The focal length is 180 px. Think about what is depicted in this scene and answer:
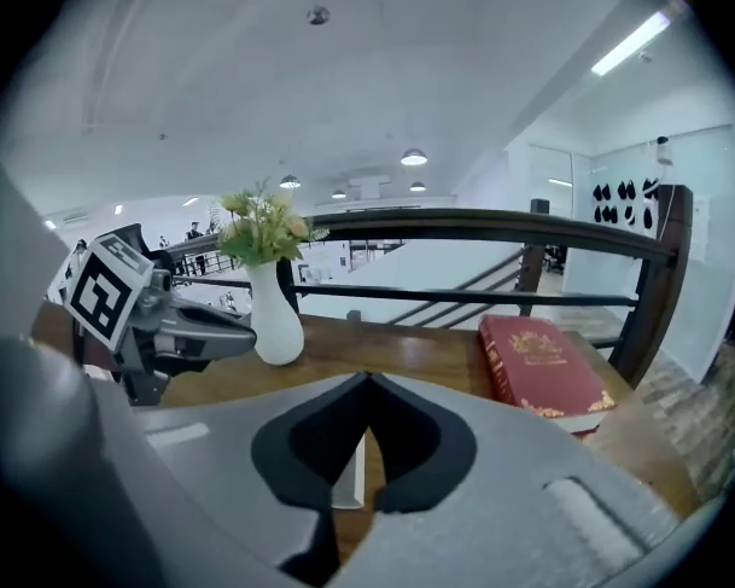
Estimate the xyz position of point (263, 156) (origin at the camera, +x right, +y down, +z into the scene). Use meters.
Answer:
(-2.462, -3.225, 3.309)

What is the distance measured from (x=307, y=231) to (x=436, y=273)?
1.86m

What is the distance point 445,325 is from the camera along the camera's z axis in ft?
6.54

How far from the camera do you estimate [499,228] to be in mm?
367

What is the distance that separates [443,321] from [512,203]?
2.01 metres

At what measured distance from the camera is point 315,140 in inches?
132.22

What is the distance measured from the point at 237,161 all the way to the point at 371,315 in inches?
179.17

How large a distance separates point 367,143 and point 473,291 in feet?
15.57

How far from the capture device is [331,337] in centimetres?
42.2

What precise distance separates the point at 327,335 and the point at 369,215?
1.051ft

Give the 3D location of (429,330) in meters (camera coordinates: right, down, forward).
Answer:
(0.149, 0.088, 0.425)

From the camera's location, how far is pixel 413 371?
31.2cm

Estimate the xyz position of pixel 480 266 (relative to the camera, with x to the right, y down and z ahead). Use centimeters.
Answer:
(122.0, -29.1, 176.0)

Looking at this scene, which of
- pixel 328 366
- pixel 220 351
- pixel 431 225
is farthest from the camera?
pixel 431 225

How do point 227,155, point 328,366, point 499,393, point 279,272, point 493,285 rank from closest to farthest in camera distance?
point 499,393
point 328,366
point 279,272
point 493,285
point 227,155

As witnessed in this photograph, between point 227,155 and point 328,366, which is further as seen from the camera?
point 227,155

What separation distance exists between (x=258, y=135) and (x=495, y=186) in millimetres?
4674

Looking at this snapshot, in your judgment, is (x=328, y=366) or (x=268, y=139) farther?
(x=268, y=139)

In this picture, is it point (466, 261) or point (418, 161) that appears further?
point (418, 161)

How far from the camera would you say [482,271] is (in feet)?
5.77

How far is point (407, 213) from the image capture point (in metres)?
0.42

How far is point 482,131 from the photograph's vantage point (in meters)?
1.93

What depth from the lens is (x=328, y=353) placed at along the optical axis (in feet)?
1.22
